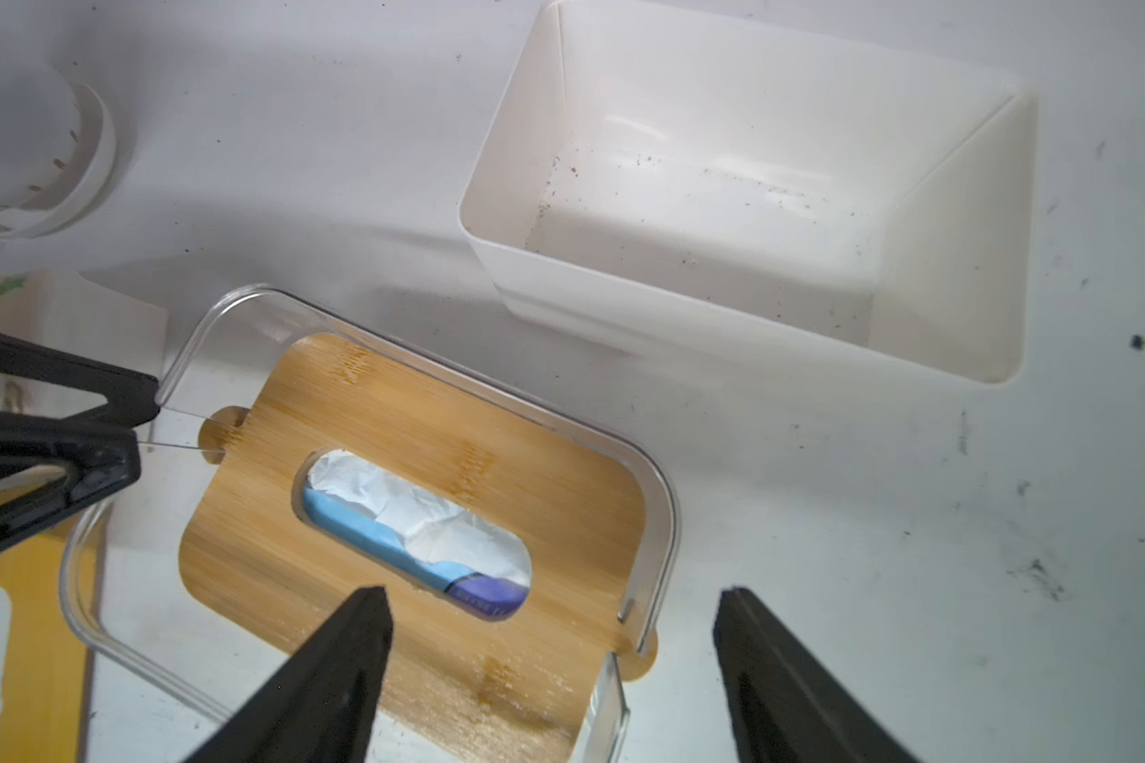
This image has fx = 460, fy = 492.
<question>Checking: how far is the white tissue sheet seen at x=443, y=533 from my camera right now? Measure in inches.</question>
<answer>7.2 in</answer>
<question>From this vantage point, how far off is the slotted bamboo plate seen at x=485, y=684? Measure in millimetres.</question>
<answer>164 mm</answer>
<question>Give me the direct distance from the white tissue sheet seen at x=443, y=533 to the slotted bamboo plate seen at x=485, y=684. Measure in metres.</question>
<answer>0.051 m</answer>
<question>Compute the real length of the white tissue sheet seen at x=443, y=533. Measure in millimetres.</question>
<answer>101 mm</answer>
